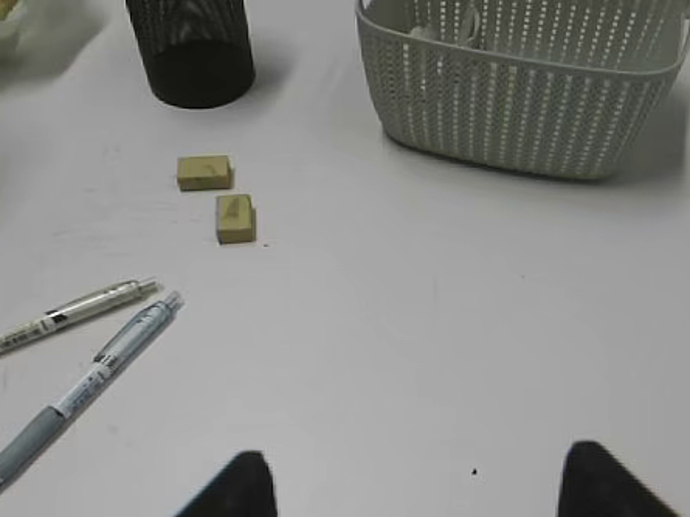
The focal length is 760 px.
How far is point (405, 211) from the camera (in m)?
0.487
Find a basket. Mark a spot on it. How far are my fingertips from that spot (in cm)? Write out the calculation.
Where the fingertips would meet: pixel (420, 503), depth ≈ 12.1 cm
Basket: pixel (537, 86), depth ≈ 44.7 cm
Forward = object depth - fingertip depth = 44.7 - 12.1 = 32.6 cm
Right of the fingertips ≈ 6.5 cm
Down from the fingertips ≈ -17.6 cm
Distance = sqrt(forward^2 + right^2 + down^2) = sqrt(32.6^2 + 6.5^2 + (-17.6)^2) = 37.6 cm
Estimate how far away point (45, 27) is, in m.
0.596
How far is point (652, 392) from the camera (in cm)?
40.5
